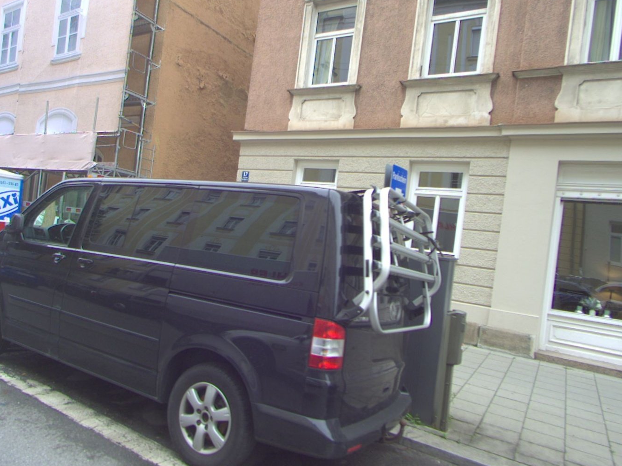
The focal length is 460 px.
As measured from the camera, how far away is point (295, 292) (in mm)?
2769

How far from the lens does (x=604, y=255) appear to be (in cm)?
1263

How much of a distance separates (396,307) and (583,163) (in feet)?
21.0

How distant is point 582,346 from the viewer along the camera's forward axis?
8178mm

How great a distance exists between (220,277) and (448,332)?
2.54m

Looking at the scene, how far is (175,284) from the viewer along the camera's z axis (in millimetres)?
3170

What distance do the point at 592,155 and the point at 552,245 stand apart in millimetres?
1518

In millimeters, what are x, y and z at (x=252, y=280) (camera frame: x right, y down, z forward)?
(-391, 301, 2991)

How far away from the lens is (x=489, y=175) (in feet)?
28.5

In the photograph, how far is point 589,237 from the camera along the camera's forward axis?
42.0ft

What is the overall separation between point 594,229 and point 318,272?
485 inches

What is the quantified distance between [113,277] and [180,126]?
11.0 metres

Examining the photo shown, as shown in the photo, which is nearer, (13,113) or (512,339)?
(512,339)

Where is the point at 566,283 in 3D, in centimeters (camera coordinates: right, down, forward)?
(667, 130, 1292)

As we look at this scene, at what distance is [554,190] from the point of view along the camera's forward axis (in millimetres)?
8195

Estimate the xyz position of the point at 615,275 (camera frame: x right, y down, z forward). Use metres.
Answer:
(7.60, 1.04, 12.48)

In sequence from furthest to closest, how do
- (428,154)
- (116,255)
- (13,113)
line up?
(13,113) > (428,154) > (116,255)

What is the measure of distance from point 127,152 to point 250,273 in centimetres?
1184

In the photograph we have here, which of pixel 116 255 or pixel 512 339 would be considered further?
pixel 512 339

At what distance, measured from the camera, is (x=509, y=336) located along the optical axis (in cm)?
818

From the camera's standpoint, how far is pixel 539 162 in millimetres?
8320

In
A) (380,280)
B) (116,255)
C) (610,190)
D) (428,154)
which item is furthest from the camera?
(428,154)

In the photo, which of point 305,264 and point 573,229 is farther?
point 573,229
